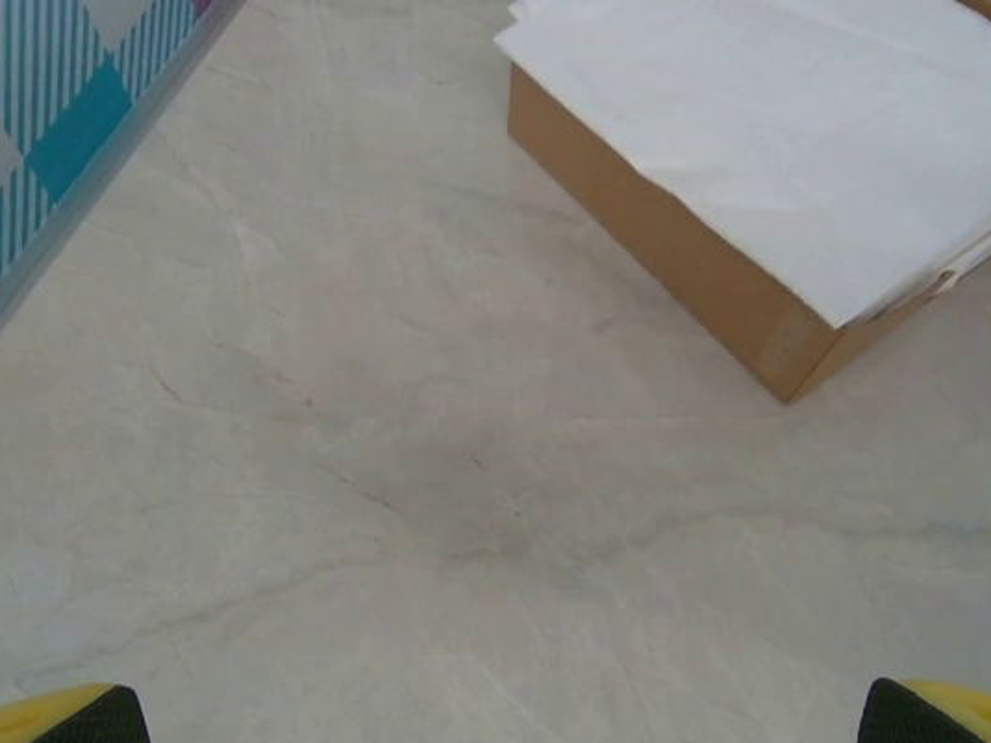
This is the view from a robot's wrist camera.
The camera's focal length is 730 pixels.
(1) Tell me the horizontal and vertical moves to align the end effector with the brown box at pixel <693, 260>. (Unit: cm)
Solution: 8.4 centimeters to the right / 0.8 centimeters up.
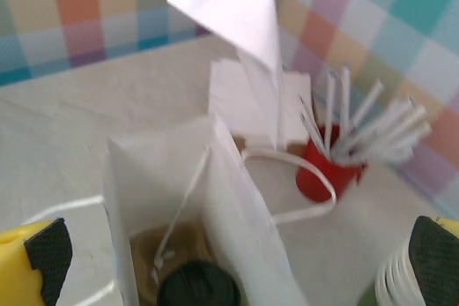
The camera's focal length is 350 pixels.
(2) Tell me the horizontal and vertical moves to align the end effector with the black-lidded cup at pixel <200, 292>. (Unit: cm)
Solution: 3.8 centimeters to the left / 25.8 centimeters down.
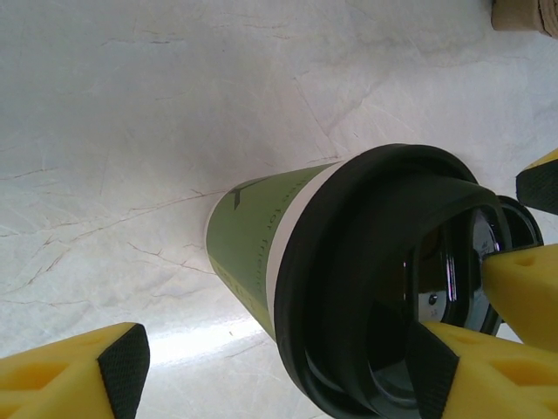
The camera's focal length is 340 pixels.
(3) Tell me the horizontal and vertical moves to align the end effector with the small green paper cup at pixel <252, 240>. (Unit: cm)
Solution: 0.8 centimeters to the left / 1.1 centimeters up.
